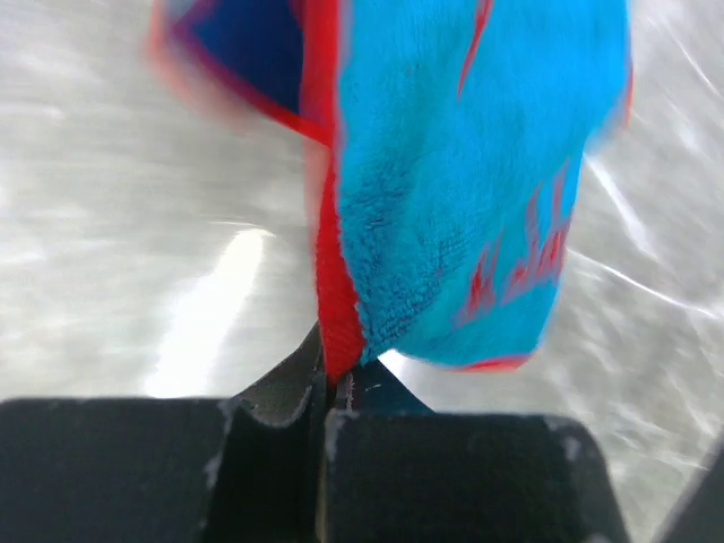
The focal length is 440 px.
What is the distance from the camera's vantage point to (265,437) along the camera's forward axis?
0.141 feet

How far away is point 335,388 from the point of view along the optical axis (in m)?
0.088

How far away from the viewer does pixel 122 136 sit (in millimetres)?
211

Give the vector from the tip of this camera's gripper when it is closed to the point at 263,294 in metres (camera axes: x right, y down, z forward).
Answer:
(-0.044, -0.007, 0.076)

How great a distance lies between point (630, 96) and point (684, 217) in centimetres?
7.4

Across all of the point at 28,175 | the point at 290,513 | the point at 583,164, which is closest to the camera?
the point at 290,513

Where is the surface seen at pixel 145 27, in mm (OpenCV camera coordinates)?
(-101, -116, 206)

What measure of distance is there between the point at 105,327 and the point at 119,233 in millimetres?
48

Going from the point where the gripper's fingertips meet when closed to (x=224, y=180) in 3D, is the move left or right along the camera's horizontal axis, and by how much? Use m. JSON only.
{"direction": "left", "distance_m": 0.061}

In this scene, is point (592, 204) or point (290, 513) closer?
point (290, 513)

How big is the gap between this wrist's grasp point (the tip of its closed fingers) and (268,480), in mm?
99

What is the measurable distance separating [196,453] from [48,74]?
0.243 meters

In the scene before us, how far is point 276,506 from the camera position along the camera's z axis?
0.055 m

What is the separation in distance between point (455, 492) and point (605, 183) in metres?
0.250

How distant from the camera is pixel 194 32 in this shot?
0.683 feet

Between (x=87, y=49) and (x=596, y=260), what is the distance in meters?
0.277

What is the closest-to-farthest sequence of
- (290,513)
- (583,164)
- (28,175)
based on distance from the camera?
1. (290,513)
2. (28,175)
3. (583,164)

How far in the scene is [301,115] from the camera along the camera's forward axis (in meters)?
0.215

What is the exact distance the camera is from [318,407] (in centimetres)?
7.8

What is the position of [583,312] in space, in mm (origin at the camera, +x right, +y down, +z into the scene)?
(123, 21, 243)

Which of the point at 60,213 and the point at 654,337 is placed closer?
the point at 60,213

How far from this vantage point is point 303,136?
21.8cm

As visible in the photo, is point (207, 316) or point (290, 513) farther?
point (207, 316)

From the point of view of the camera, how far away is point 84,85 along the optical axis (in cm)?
20.7

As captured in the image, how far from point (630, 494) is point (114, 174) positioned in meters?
0.334

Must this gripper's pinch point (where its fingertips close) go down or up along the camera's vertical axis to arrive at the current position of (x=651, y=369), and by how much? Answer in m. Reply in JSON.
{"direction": "down", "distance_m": 0.037}

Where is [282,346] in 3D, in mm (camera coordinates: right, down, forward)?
(-40, 37, 229)
